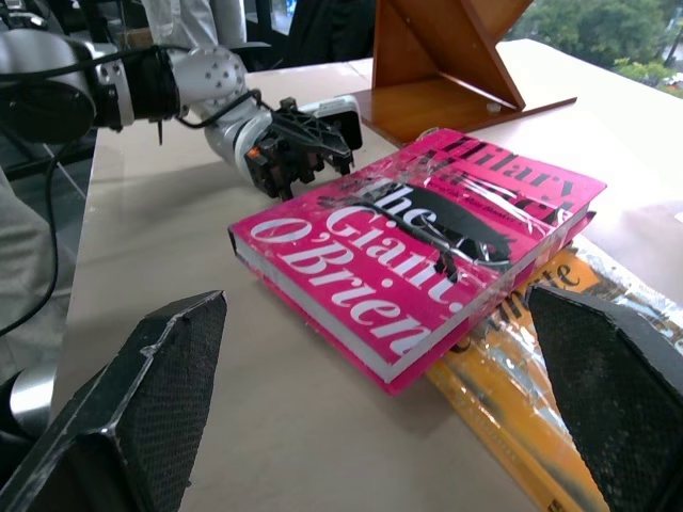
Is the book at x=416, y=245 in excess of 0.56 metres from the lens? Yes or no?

No.

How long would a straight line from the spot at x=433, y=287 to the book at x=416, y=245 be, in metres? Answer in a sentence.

My estimate is 0.03 metres.

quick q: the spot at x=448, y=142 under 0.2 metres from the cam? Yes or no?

No.

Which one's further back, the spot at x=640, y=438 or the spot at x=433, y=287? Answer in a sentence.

I'd go with the spot at x=433, y=287.

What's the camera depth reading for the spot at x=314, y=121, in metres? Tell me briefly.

Close to 0.34 metres.

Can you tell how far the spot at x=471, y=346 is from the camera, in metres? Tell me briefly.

Depth: 0.24 metres.

